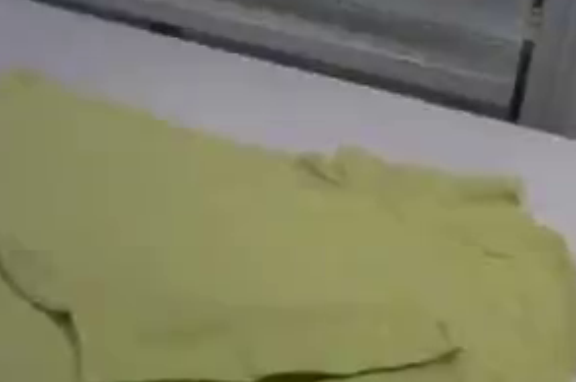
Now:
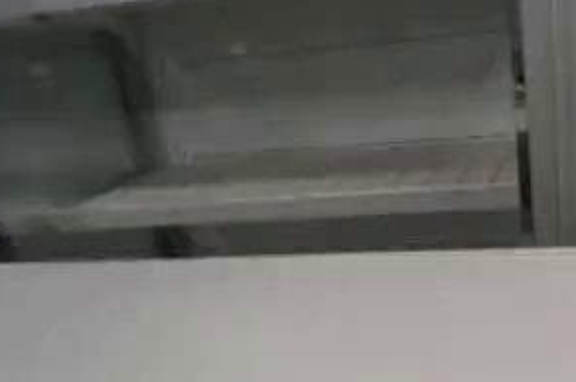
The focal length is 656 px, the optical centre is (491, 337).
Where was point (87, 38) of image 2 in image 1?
out of view
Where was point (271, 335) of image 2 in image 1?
[284, 122]
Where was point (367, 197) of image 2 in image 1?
[372, 56]
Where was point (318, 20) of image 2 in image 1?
out of view
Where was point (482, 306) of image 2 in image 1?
[462, 150]
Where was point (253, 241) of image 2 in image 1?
hidden
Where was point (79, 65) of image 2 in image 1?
out of view
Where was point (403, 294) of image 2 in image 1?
[399, 125]
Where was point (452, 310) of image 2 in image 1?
[438, 146]
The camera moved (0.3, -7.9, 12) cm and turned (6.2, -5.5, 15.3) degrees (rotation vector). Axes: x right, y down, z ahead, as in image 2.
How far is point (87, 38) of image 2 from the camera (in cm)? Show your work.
In image 1: out of view, so can't triangulate
Depth by eye ≈ 133.3 cm
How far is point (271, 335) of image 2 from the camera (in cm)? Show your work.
In image 1: (284, 122)
Lens distortion: small
With the camera's turn undone = (284, 122) rotated by (-6.2, 5.5, -15.3) degrees = (318, 252)
Shift in y = 252 - 335 = -83 px
Pixels from centre = 252 - 337 = -85 px
Depth = (focal length × move down - pixels from centre × move ahead) / shift = (656 × (-7.9) - (-85) × 12) / (-83) = (-5182.4 - (-1020)) / (-83) = -4162.4 / (-83) = 50.1 cm
